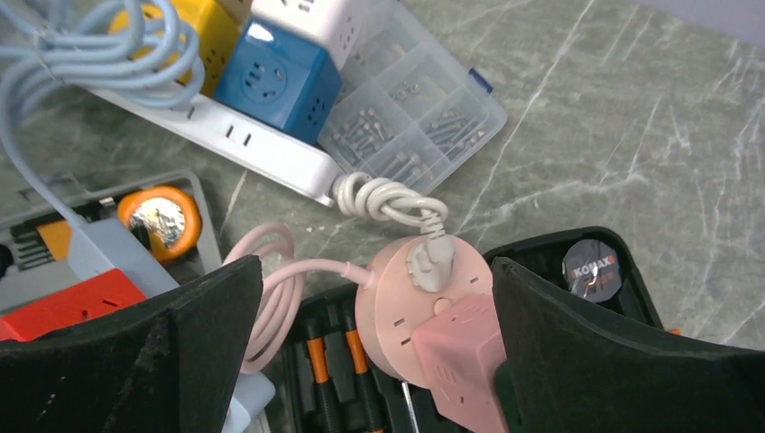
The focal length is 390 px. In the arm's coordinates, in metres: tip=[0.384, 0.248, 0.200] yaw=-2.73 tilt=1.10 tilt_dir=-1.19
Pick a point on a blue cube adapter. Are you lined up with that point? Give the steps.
Blue cube adapter: at (280, 86)
Spot straight below the gripper: (369, 280)
Gap right in the image ~ -0.060 m
Gap up in the image ~ 0.120 m
Image right, in the arm's axes = (cos(yaw), sin(yaw)) = (cos(-2.73), sin(-2.73)) = (-0.916, -0.400)
Image up, in the arm's axes = (-sin(yaw), cos(yaw)) = (0.400, -0.916)
Move = gap right * image right + gap up * image up = -0.060 * (-0.916, -0.400) + 0.120 * (0.400, -0.916) = (0.103, -0.086) m
Target = tip + move = (0.384, 0.248) + (0.103, -0.086) = (0.487, 0.162) m
Length of the move = sqrt(0.103**2 + (-0.086)**2) = 0.134 m
Lined up (within 0.02 m)? 0.134 >= 0.02, so no
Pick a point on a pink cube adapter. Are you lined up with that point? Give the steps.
Pink cube adapter: at (460, 360)
Spot straight below the gripper: (369, 280)
Gap right in the image ~ 0.048 m
Gap up in the image ~ -0.043 m
Image right, in the arm's axes = (cos(yaw), sin(yaw)) = (cos(-2.73), sin(-2.73)) = (-0.916, -0.400)
Image up, in the arm's axes = (-sin(yaw), cos(yaw)) = (0.400, -0.916)
Move = gap right * image right + gap up * image up = 0.048 * (-0.916, -0.400) + (-0.043) * (0.400, -0.916) = (-0.061, 0.020) m
Target = tip + move = (0.384, 0.248) + (-0.061, 0.020) = (0.323, 0.268) m
Length of the move = sqrt((-0.061)**2 + 0.020**2) = 0.064 m
Lined up (within 0.02 m)? 0.064 >= 0.02, so no
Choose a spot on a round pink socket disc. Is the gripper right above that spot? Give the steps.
Round pink socket disc: at (397, 306)
Spot straight below the gripper: (369, 280)
Gap right in the image ~ 0.017 m
Gap up in the image ~ -0.015 m
Image right, in the arm's axes = (cos(yaw), sin(yaw)) = (cos(-2.73), sin(-2.73)) = (-0.916, -0.400)
Image up, in the arm's axes = (-sin(yaw), cos(yaw)) = (0.400, -0.916)
Move = gap right * image right + gap up * image up = 0.017 * (-0.916, -0.400) + (-0.015) * (0.400, -0.916) = (-0.022, 0.007) m
Target = tip + move = (0.384, 0.248) + (-0.022, 0.007) = (0.362, 0.255) m
Length of the move = sqrt((-0.022)**2 + 0.007**2) = 0.023 m
Lined up (within 0.02 m)? 0.023 >= 0.02, so no
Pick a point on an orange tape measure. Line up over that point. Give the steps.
Orange tape measure: at (160, 216)
Spot straight below the gripper: (369, 280)
Gap right in the image ~ -0.162 m
Gap up in the image ~ 0.050 m
Image right, in the arm's axes = (cos(yaw), sin(yaw)) = (cos(-2.73), sin(-2.73)) = (-0.916, -0.400)
Image up, in the arm's axes = (-sin(yaw), cos(yaw)) = (0.400, -0.916)
Move = gap right * image right + gap up * image up = -0.162 * (-0.916, -0.400) + 0.050 * (0.400, -0.916) = (0.168, 0.019) m
Target = tip + move = (0.384, 0.248) + (0.168, 0.019) = (0.552, 0.267) m
Length of the move = sqrt(0.168**2 + 0.019**2) = 0.169 m
Lined up already (within 0.02 m)? 0.169 >= 0.02, so no
